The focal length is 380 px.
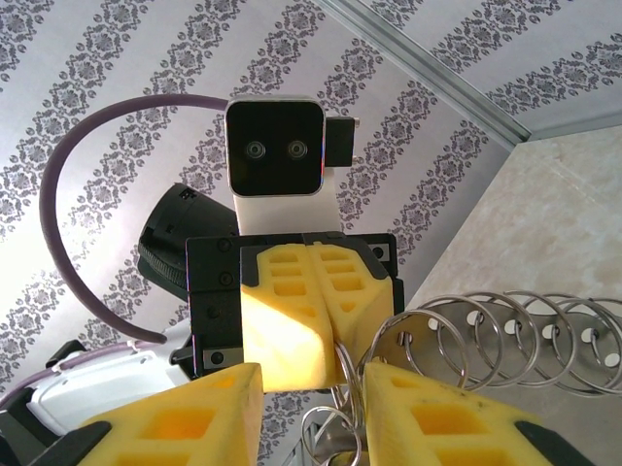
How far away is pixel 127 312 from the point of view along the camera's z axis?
0.76 m

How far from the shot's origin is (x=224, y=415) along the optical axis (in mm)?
67

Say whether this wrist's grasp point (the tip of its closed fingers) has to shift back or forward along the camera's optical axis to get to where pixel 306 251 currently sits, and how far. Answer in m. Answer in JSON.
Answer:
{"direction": "forward", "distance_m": 0.060}

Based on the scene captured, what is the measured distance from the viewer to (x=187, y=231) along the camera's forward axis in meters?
0.24

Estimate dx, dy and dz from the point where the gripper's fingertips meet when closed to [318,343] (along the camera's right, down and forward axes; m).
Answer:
(0.001, -0.008, 0.006)

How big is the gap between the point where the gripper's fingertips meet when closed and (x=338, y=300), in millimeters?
28

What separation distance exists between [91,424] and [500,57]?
2.330ft

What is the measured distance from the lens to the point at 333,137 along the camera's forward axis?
0.18 meters

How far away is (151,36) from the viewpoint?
2.275 ft

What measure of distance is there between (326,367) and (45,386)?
356 mm

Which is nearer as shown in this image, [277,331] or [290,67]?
[277,331]

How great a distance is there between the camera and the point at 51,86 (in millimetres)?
689

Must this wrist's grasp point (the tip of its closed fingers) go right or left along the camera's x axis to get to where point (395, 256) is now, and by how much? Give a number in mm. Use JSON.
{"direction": "right", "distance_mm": 42}

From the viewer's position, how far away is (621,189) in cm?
44.2

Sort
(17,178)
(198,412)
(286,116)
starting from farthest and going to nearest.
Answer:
1. (17,178)
2. (286,116)
3. (198,412)

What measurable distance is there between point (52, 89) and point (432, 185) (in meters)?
0.74

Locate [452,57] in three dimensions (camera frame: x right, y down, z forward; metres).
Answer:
(0.253, -0.321, 0.679)

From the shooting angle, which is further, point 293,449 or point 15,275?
point 293,449

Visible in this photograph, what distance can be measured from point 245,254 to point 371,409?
0.08m

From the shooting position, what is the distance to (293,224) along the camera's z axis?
185mm

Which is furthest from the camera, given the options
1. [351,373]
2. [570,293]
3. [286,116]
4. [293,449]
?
[293,449]

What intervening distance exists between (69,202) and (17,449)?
498mm

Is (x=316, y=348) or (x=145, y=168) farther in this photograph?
(x=145, y=168)

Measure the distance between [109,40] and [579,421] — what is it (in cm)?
87.3

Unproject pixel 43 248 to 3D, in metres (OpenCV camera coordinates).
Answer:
(-0.515, 0.021, 0.727)

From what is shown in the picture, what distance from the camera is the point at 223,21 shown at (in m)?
0.70

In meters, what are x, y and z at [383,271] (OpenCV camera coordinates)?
(0.026, 0.012, 0.136)
